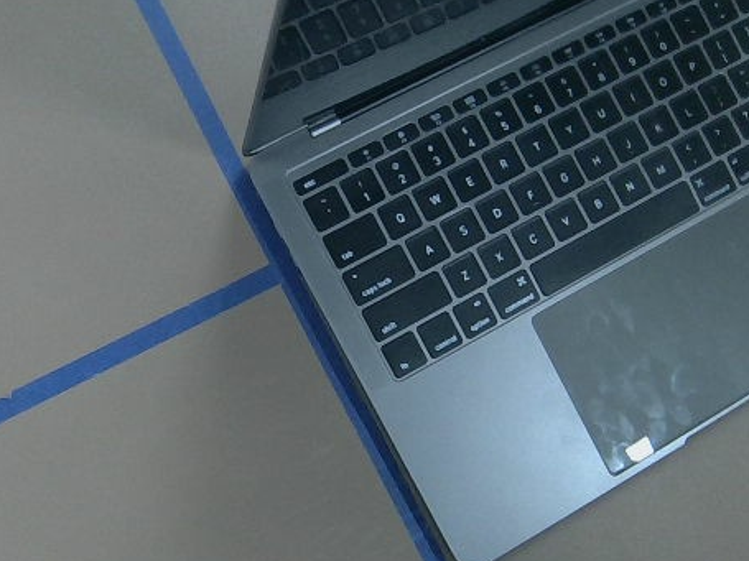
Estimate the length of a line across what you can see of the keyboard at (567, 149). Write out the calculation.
Real size ≈ 10.1 cm
Edge pixels: (523, 64), (623, 255)
Size in pixels = √((623 − 523)² + (255 − 64)²) = 216 px
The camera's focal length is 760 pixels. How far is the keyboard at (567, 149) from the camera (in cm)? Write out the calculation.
Distance from the camera = focal length × real size / size in pixels = 760 × 10.1 / 216 = 35.5 cm
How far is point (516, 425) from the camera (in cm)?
35.1
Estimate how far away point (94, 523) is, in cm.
32.6
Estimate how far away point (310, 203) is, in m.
0.340
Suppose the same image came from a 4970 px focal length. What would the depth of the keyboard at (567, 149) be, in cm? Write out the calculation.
Distance from the camera = focal length × real size / size in pixels = 4970 × 10.1 / 216 = 232.4 cm
